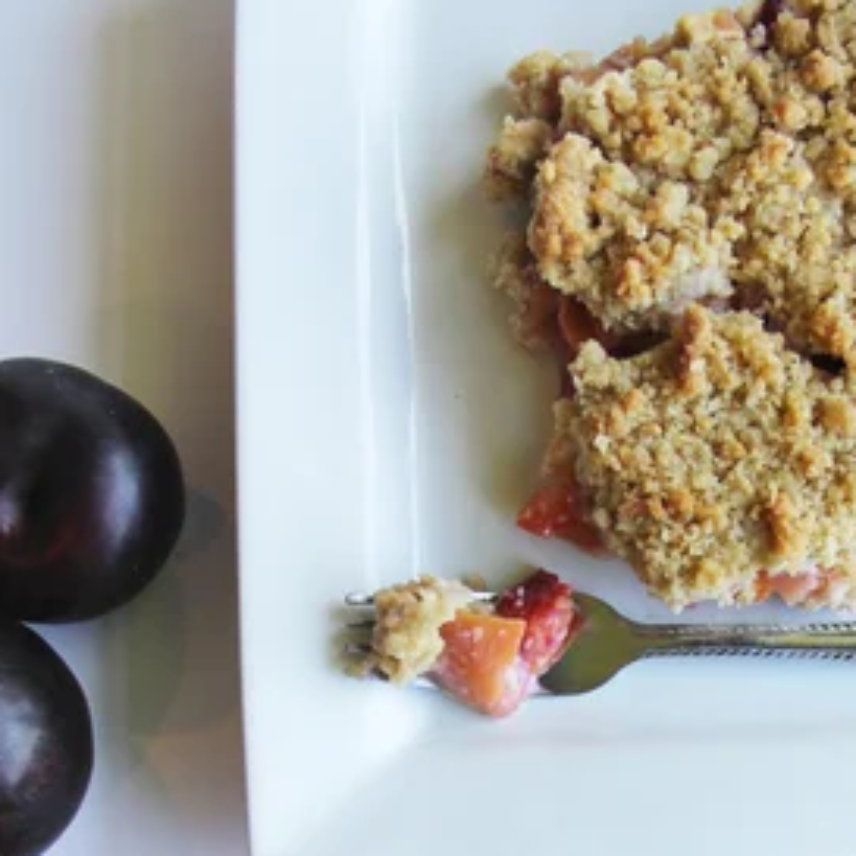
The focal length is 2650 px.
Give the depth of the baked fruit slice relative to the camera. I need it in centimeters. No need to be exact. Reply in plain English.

60 centimetres from the camera.

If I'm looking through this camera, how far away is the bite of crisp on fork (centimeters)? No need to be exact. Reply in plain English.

The bite of crisp on fork sits about 60 centimetres away.

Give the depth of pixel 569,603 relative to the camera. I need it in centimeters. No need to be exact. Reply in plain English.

It's roughly 61 centimetres from the lens.

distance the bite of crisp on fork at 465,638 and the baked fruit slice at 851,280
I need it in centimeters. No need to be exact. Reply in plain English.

Approximately 12 centimetres.

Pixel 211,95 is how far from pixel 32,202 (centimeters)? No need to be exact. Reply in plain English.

About 5 centimetres apart.

